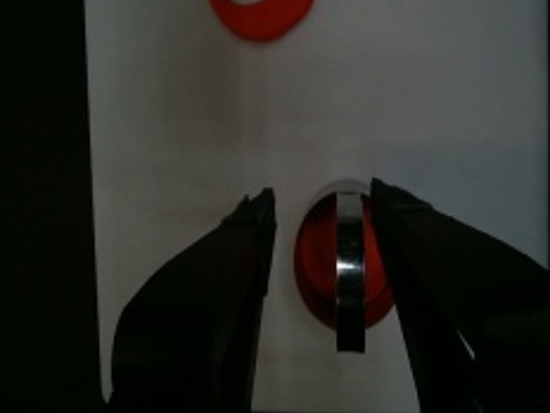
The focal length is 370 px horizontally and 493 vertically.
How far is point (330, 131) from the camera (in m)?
0.203
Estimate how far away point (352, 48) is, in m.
0.201
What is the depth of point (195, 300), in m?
0.077
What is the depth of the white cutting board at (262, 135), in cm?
20.6
